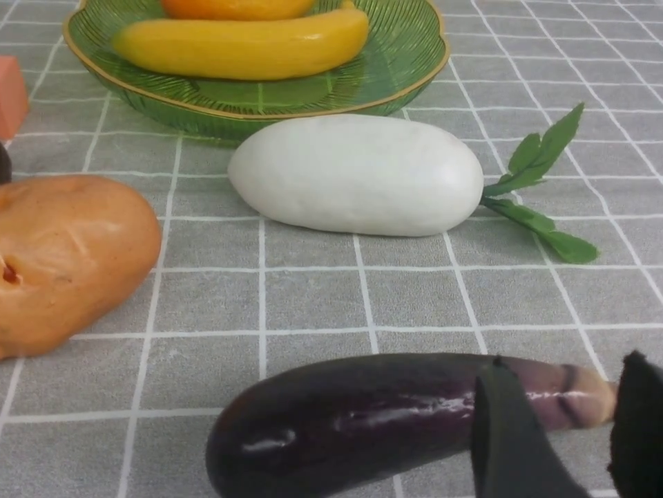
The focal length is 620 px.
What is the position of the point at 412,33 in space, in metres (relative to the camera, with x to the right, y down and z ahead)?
(0.058, -0.154, 0.453)

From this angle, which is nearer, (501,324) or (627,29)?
(501,324)

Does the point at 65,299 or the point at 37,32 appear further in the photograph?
the point at 37,32

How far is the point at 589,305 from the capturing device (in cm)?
29.8

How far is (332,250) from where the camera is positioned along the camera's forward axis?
314mm

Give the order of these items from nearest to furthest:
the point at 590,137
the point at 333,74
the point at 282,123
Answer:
the point at 282,123, the point at 590,137, the point at 333,74

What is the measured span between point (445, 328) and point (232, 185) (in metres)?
0.144

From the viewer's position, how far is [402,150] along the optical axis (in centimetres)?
29.5

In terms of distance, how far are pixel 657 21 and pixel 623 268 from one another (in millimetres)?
341

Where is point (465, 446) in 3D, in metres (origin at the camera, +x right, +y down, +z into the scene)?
(0.045, 0.066, 0.210)

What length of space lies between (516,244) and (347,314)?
0.104m

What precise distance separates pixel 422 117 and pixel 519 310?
0.169 meters

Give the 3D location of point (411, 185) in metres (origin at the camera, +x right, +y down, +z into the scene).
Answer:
(0.038, -0.029, 0.293)

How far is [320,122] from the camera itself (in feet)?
1.008

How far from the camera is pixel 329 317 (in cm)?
28.1

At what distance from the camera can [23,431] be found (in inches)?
9.00

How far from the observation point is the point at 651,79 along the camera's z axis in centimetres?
47.5

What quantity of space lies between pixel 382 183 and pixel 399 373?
109 mm

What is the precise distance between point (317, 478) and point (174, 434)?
2.70 inches

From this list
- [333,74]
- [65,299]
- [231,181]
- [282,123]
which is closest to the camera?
[65,299]

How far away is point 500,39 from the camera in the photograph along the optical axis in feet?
1.671

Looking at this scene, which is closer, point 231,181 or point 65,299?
point 65,299

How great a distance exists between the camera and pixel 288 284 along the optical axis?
11.60 inches
